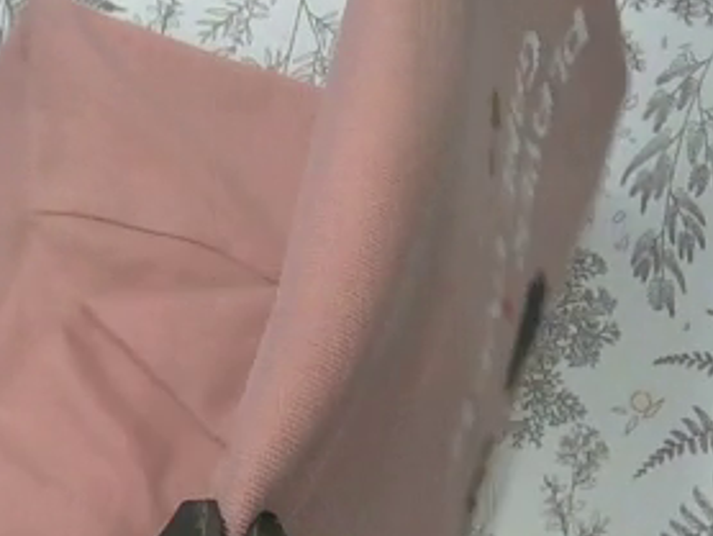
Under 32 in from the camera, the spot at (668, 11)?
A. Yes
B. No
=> A. Yes
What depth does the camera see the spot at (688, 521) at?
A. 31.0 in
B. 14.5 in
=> B. 14.5 in
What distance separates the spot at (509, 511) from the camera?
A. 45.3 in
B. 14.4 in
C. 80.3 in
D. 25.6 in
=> B. 14.4 in
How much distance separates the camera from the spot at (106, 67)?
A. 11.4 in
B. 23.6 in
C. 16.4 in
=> C. 16.4 in
